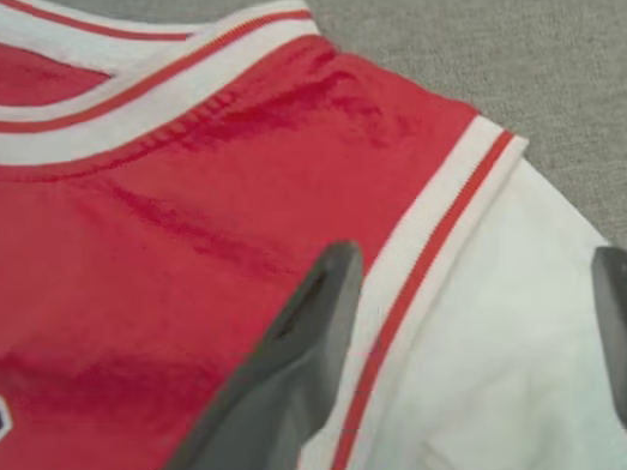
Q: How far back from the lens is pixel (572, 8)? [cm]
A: 16.8 centimetres
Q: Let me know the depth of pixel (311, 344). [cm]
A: 8.5 centimetres
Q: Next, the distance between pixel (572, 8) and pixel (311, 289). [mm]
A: 134 millimetres
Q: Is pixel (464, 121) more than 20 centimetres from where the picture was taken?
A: no
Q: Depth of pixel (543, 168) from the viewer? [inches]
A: 6.0 inches
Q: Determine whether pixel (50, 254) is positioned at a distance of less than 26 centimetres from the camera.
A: yes
